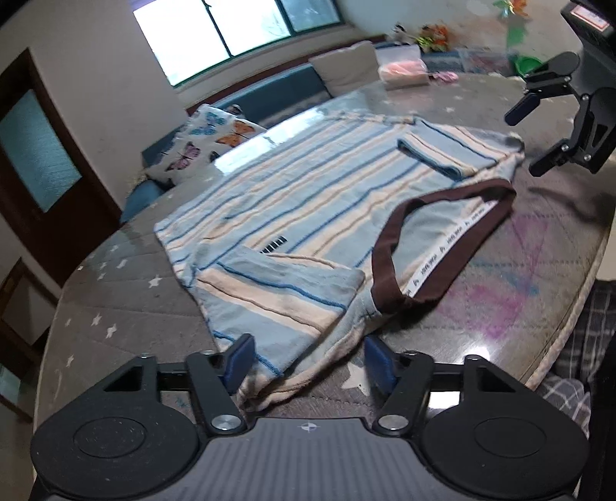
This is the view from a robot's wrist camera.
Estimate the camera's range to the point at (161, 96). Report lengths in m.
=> approx. 1.505 metres
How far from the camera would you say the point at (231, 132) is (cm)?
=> approx. 146.5 centimetres
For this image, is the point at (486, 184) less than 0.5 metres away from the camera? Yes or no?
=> yes
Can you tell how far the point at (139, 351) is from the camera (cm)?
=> approx. 24.8 centimetres
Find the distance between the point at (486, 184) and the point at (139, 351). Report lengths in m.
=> approx. 0.369 metres
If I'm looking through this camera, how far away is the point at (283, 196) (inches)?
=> approx. 13.7 inches
